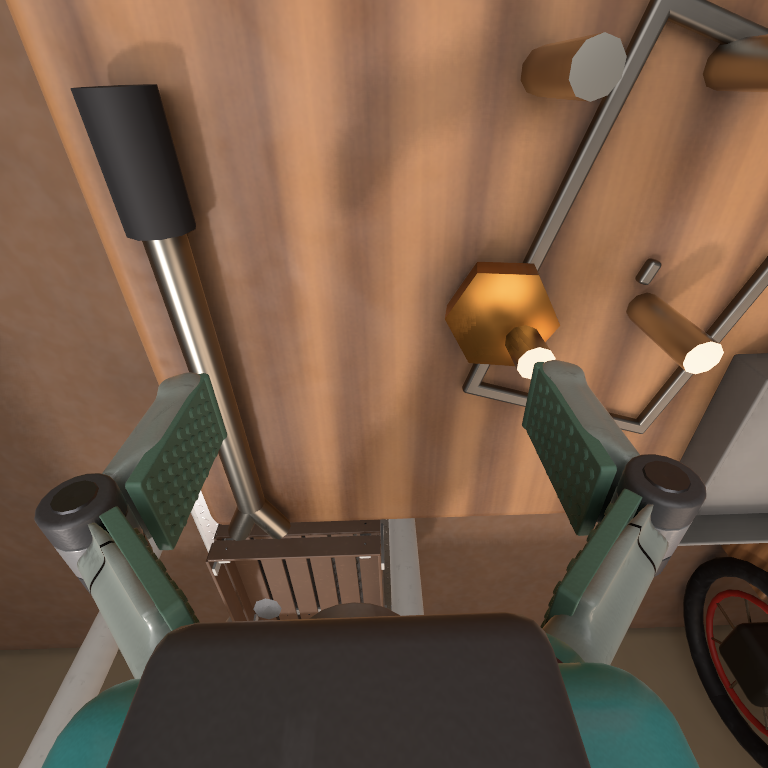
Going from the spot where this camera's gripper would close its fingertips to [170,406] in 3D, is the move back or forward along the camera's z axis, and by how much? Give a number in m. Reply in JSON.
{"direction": "back", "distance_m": 0.022}

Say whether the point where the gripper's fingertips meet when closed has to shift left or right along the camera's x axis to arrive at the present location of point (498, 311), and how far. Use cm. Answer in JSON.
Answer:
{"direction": "right", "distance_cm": 5.4}

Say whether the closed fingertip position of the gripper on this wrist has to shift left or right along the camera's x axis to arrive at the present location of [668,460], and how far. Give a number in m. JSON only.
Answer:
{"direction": "right", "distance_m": 0.065}

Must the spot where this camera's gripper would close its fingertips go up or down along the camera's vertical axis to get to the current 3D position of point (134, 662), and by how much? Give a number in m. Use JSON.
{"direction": "down", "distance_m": 0.042}

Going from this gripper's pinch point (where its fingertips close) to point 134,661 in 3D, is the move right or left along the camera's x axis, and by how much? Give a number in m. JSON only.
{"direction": "left", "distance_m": 0.038}

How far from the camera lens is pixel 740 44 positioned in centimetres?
15.1

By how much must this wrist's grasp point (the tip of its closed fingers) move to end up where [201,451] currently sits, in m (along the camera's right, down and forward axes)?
(-0.049, 0.015, -0.013)

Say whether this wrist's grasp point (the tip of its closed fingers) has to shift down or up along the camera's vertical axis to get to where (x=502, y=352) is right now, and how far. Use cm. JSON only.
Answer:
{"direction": "up", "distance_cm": 1.9}

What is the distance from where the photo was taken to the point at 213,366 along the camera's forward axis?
0.22 meters

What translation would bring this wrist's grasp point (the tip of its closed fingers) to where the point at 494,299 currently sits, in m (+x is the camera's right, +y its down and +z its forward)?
(0.052, -0.041, 0.053)

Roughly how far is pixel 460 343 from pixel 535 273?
4.5cm

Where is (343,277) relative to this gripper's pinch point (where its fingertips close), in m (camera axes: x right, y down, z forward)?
(-0.016, -0.056, 0.074)

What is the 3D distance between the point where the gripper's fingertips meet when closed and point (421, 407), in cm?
12.4

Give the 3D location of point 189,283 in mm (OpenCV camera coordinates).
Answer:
(-86, -44, 191)

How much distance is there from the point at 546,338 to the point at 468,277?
0.05 metres

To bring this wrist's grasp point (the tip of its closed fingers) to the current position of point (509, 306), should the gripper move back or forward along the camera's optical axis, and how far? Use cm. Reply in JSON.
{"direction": "forward", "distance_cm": 5.3}

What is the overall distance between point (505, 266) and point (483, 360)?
1.75 inches

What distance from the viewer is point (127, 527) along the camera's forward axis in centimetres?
8.4

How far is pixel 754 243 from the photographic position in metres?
0.20

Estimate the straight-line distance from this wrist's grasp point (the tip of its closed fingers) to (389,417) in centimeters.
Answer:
12.6
